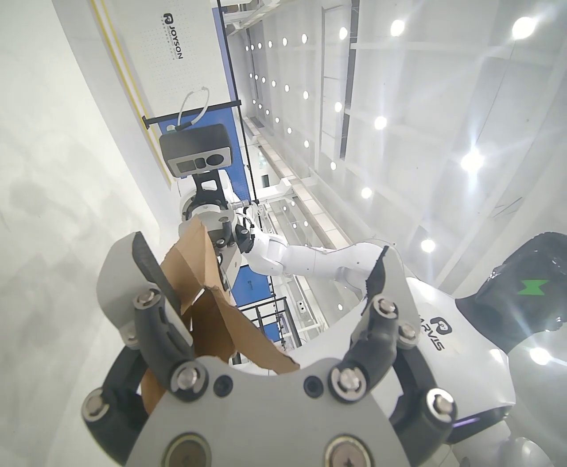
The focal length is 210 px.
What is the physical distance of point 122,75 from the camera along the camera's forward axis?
209.3cm

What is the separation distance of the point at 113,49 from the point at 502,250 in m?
5.619

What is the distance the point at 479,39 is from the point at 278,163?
18.397 ft

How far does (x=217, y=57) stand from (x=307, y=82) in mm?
4287

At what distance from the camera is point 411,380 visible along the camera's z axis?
6.5cm

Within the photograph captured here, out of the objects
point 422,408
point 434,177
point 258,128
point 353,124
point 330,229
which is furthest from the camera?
point 258,128

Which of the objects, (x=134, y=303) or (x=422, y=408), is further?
(x=134, y=303)

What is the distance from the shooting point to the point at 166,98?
2374mm

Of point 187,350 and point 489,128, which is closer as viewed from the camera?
point 187,350

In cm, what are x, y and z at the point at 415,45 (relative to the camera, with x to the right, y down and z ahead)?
(234.2, -312.0, 315.2)

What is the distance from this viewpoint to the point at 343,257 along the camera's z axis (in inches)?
22.99

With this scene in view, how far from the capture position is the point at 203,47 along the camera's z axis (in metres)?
2.150

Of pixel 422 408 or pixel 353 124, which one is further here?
pixel 353 124

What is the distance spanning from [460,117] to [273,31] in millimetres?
5920

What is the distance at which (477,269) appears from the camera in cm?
337.4

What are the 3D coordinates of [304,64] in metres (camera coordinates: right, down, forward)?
(0.892, -4.579, 5.423)

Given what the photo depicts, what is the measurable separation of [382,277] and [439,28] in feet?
15.666

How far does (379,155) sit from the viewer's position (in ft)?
14.674

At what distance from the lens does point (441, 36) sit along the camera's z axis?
109.91 inches

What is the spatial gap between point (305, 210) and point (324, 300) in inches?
113.14

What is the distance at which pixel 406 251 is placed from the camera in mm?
4569

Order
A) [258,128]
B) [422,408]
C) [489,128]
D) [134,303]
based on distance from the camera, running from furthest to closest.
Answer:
[258,128]
[489,128]
[134,303]
[422,408]

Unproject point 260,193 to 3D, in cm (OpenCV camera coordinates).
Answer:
(-36.3, -150.2, 724.6)
